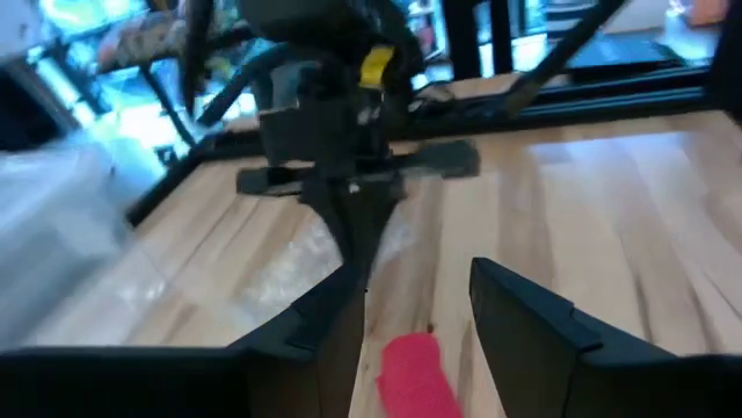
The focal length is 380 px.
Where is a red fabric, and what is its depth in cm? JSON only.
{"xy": [415, 393], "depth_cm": 25.4}
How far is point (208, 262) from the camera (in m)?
0.429
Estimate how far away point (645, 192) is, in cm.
33.9
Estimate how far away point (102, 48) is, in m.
2.115
